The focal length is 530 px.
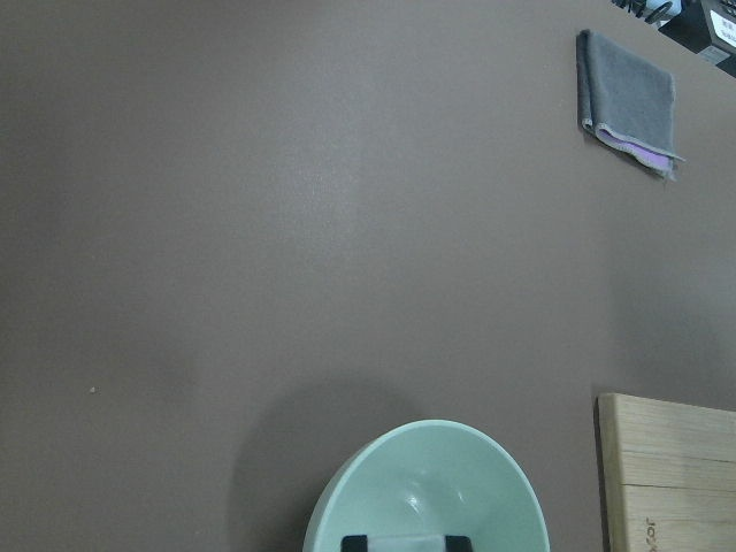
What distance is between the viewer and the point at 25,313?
25.1 centimetres

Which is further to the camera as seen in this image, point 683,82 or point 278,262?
point 683,82

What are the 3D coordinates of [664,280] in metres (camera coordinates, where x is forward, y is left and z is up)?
(0.485, -0.268, -0.001)

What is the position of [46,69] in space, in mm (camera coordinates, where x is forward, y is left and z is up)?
(285, 173, 112)

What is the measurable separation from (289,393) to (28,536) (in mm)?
132

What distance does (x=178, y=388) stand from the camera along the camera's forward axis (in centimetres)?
27.2

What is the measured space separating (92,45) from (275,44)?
113mm

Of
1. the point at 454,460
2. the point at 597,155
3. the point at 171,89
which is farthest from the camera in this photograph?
the point at 597,155

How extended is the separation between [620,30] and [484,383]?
0.440m

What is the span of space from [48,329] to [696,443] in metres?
0.453

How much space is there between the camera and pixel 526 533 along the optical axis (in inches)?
11.29

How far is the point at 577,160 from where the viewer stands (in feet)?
1.555

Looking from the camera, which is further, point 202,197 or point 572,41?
point 572,41

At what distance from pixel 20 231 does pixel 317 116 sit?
18.8 centimetres

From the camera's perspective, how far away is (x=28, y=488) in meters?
0.233

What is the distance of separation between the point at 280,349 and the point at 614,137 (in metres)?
0.377

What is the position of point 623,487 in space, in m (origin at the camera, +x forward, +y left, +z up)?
(0.370, -0.177, -0.144)

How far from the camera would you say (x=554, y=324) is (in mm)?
406

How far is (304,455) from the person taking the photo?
292 millimetres

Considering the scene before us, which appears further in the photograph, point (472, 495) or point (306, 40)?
point (306, 40)

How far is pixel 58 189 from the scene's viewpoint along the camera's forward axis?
0.272 metres

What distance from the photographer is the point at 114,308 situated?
10.58 inches

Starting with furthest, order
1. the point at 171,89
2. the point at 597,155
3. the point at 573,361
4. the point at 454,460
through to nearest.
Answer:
the point at 597,155 > the point at 573,361 > the point at 171,89 > the point at 454,460
